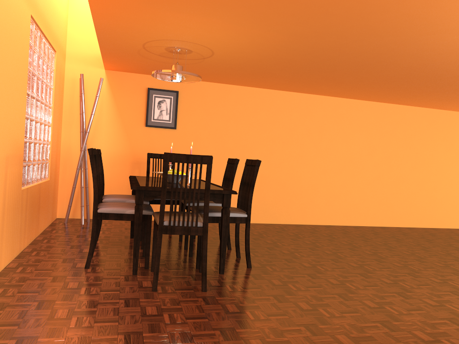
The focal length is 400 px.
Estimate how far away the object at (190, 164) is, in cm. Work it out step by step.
Edges: (192, 142), (188, 186)
True size ≈ 32.2 cm
Size in the image = √((192 - 188)² + (186 - 142)²) = 44 px
Depth = focal length · true size / size in the image = 400 · 32.2 / 44 = 292.7 cm
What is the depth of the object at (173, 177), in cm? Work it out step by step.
Edges: (152, 176), (189, 177)
True size ≈ 28.9 cm
Size in the image = √((189 - 152)² + (177 - 176)²) = 37 px
Depth = focal length · true size / size in the image = 400 · 28.9 / 37 = 312.4 cm
